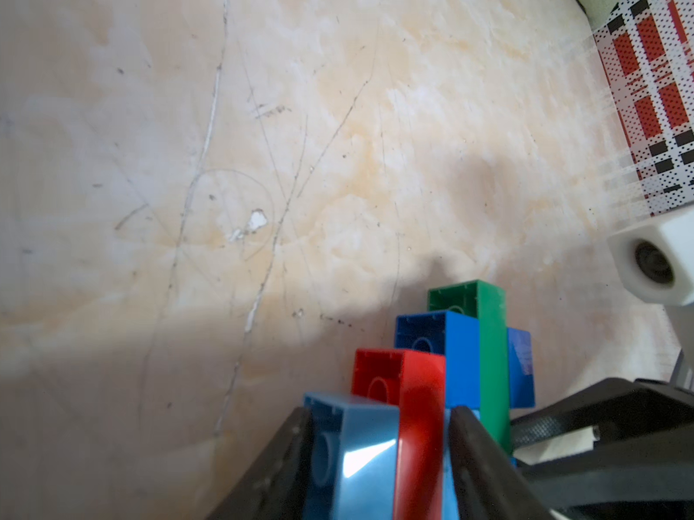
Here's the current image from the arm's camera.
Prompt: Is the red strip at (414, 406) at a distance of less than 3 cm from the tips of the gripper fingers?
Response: Yes

